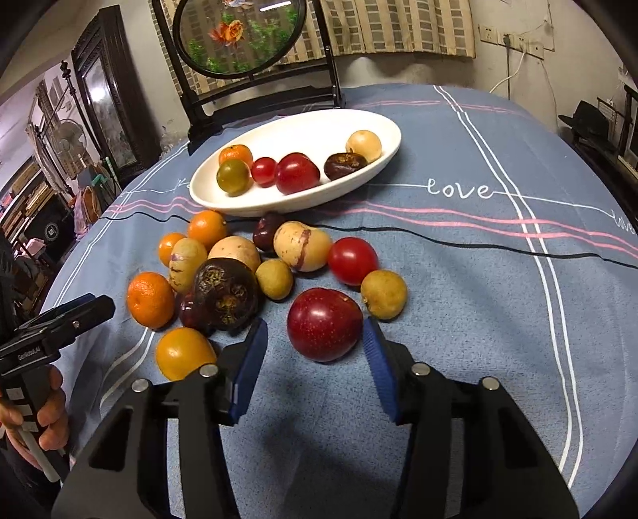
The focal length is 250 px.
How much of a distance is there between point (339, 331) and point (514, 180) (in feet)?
0.778

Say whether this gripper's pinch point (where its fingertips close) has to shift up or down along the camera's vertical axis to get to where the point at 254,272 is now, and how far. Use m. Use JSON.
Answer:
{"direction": "up", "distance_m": 0.028}

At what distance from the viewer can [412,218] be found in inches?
7.21

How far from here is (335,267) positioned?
151 millimetres

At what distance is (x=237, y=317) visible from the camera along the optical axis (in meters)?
0.143

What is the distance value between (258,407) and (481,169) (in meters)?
0.287

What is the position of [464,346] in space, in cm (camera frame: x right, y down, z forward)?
(8.2, 4.7, 11.1)

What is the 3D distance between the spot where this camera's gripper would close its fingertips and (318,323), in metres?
0.017

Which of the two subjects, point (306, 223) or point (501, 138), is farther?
point (501, 138)

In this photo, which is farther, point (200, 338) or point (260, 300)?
point (260, 300)

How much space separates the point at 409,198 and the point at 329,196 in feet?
0.239

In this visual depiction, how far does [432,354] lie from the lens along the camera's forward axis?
11.5 cm

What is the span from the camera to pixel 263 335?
0.109 meters

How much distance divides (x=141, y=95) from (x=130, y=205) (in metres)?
1.397

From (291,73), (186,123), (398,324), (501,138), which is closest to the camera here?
(398,324)

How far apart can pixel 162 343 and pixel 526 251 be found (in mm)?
259

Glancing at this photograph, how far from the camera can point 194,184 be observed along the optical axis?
0.258m

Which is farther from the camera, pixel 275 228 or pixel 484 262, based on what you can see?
pixel 275 228

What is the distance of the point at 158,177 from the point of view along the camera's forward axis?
0.409 metres

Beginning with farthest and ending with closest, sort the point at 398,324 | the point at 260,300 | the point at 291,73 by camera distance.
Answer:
1. the point at 291,73
2. the point at 260,300
3. the point at 398,324

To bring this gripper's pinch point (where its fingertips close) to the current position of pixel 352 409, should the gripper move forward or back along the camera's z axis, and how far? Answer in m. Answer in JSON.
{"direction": "back", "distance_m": 0.023}

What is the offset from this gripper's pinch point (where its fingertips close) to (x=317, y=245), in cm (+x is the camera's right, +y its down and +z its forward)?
(0.0, -4.6, 2.6)

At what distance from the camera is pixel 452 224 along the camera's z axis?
16.8 cm

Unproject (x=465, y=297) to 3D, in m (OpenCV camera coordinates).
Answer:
(0.092, 0.023, 0.130)

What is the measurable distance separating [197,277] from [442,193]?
0.208m

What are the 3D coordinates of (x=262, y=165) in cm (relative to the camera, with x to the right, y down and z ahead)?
(-5.7, -10.0, 24.2)

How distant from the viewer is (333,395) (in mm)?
113
